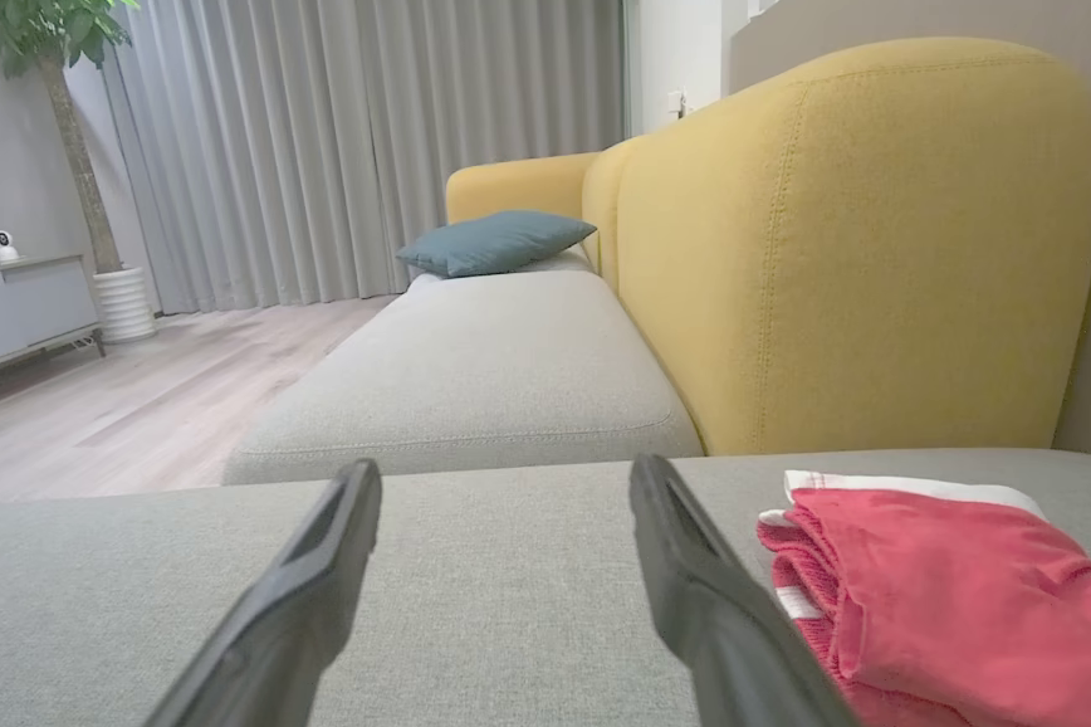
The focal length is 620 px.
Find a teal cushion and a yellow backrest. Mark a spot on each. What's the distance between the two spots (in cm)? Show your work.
Teal cushion: pixel (493, 243), depth ~ 171.9 cm
Yellow backrest: pixel (862, 205), depth ~ 50.3 cm
Difference in the image plane ~ 45.3 cm
Depth difference = 171.9 - 50.3 = 121.6 cm
Total distance = sqrt(difference in the image plane**2 + depth difference**2) = sqrt(45.3**2 + 121.6**2) = 129.8 cm
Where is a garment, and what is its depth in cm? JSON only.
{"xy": [984, 643], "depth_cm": 21.9}
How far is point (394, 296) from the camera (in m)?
3.775
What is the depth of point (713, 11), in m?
1.639
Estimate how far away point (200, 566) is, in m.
0.386
